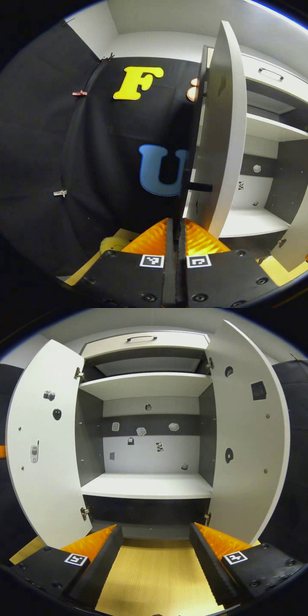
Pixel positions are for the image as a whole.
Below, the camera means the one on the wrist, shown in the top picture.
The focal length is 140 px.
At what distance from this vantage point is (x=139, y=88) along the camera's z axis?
0.774 meters

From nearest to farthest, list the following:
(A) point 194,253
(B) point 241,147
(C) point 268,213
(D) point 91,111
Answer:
(A) point 194,253 → (B) point 241,147 → (C) point 268,213 → (D) point 91,111

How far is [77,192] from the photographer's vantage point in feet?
2.546

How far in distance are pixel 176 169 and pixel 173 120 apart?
31.3 cm

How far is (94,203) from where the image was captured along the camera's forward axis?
2.646 feet

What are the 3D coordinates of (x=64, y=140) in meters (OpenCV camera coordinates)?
(-0.559, -0.097, 0.713)

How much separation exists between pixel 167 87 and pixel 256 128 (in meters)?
0.580

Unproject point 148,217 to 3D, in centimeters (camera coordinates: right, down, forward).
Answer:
(-4.3, 44.4, 77.1)

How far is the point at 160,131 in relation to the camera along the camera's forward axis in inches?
29.61

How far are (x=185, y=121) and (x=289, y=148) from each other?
1.959ft

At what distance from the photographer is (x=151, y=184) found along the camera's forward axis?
2.496 feet

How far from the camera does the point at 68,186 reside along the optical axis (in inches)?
29.40

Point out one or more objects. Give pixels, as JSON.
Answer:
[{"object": "small dark handle", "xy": [198, 187]}]

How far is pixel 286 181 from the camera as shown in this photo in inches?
16.18

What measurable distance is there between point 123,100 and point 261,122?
755 mm

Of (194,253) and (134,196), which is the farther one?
(134,196)

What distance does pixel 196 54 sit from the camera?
0.765 meters

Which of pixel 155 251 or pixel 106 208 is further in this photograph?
pixel 106 208
